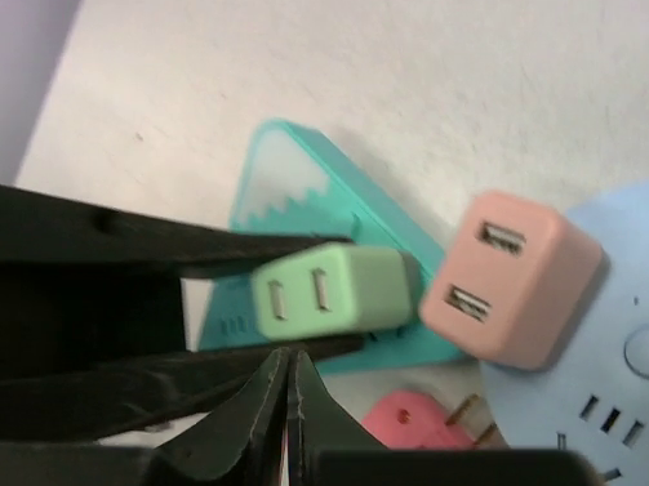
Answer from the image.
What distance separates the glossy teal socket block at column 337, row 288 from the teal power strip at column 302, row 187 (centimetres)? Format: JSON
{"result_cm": 8.0}

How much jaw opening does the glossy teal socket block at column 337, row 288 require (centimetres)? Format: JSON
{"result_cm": 2.6}

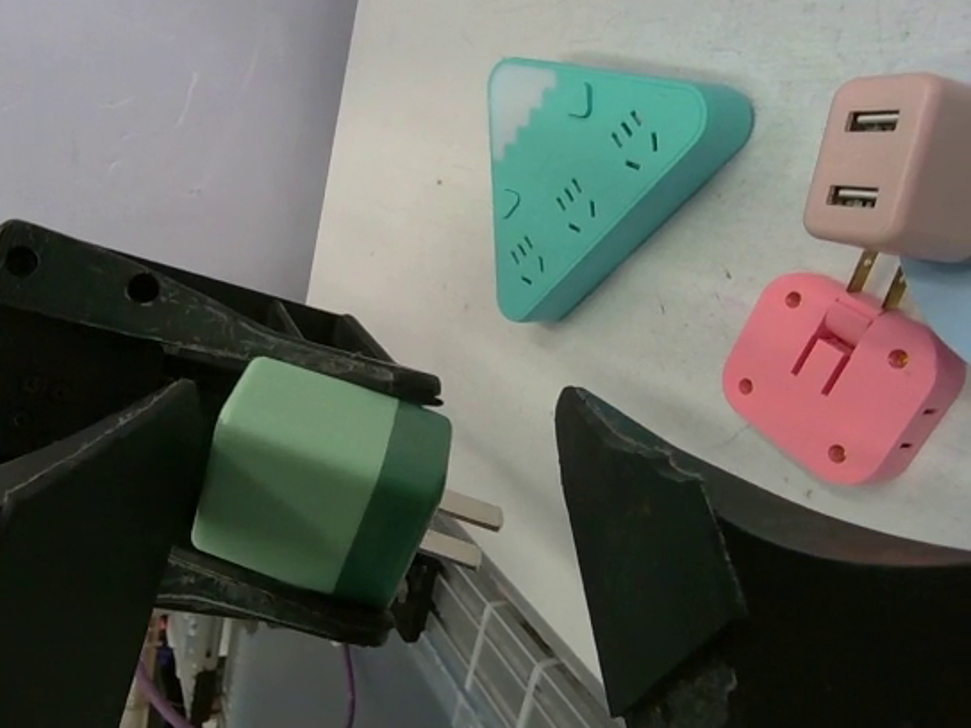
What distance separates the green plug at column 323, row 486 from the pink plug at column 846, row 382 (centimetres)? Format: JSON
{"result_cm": 18.2}

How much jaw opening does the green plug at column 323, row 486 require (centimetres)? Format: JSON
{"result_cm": 4.4}

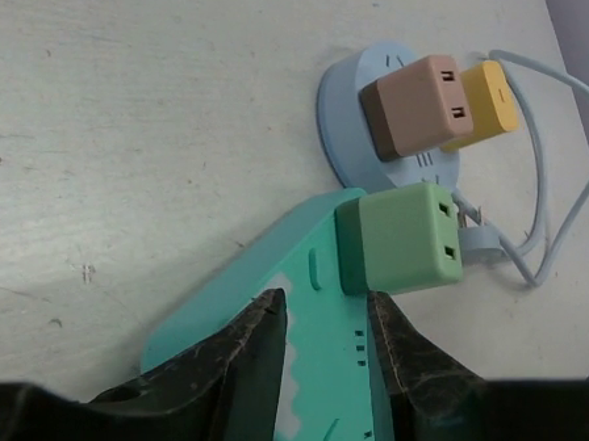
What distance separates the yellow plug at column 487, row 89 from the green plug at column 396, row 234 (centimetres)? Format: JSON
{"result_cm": 13.1}

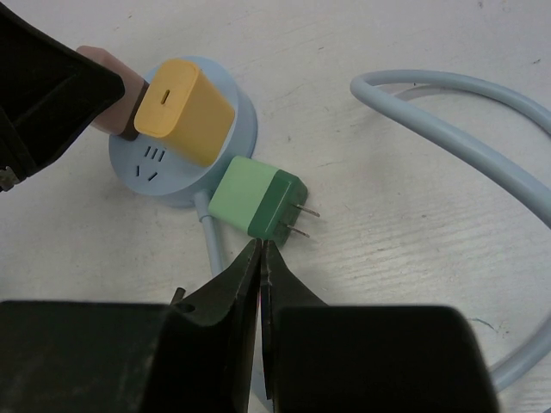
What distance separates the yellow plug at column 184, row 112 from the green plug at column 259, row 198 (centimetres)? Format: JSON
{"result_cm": 5.9}

